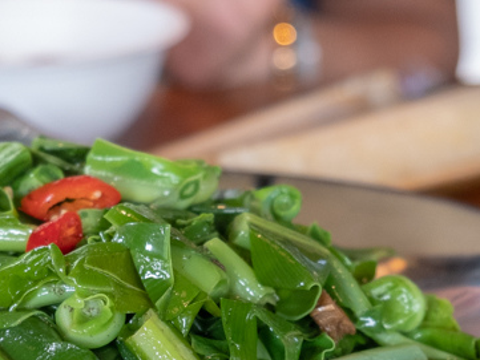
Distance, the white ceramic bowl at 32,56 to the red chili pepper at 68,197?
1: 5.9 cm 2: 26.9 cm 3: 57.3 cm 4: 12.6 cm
2
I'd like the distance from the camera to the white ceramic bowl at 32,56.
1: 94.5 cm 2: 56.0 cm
2
